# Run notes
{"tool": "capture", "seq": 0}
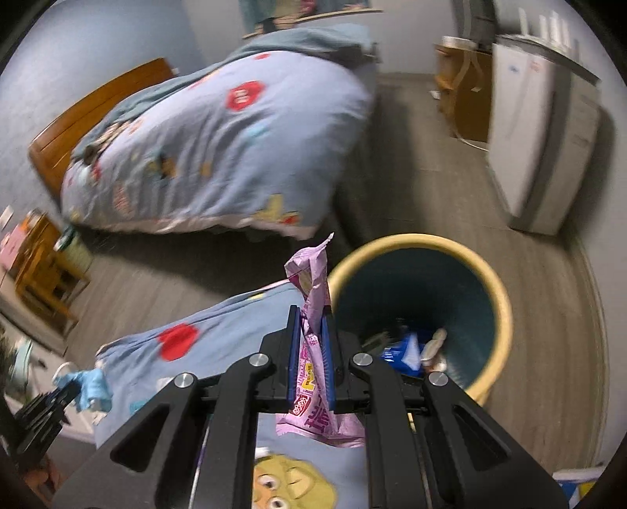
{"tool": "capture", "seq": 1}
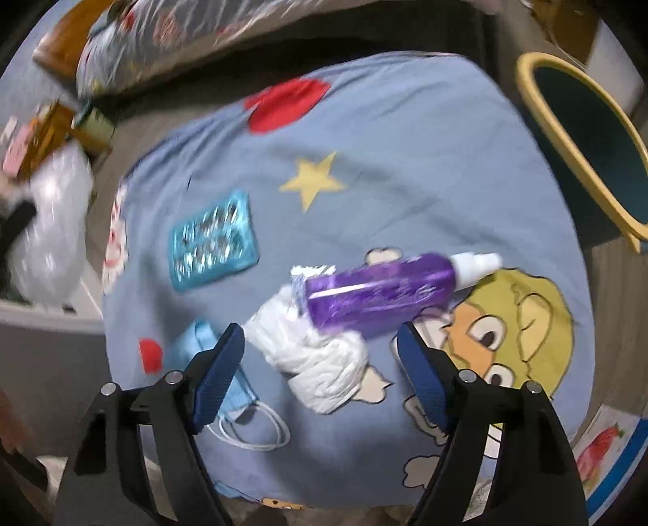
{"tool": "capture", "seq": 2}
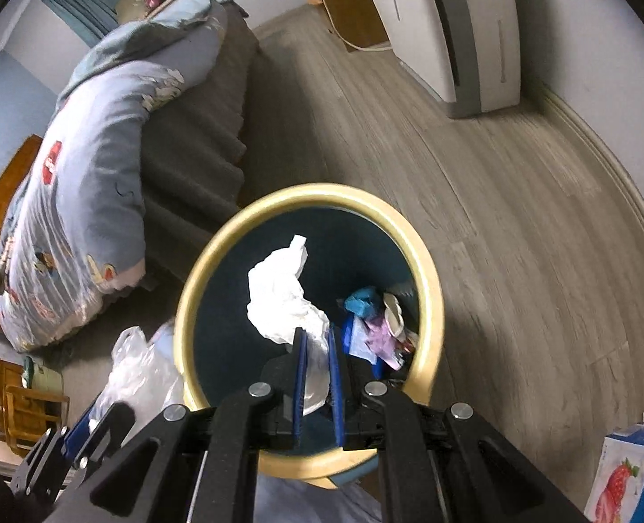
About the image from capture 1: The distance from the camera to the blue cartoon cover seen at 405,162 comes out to 17 centimeters.
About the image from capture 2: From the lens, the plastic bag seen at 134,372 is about 12 centimeters away.
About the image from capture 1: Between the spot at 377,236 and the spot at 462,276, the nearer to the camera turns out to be the spot at 462,276.
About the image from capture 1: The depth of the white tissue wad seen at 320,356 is 15 centimeters.
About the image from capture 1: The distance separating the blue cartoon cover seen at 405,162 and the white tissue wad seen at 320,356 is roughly 15 centimeters.
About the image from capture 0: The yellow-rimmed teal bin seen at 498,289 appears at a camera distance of 25 centimeters.
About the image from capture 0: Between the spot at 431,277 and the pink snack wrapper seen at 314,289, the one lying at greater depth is the spot at 431,277.
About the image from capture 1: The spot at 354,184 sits 18 centimeters from the camera.
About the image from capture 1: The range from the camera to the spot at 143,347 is 20 centimeters.
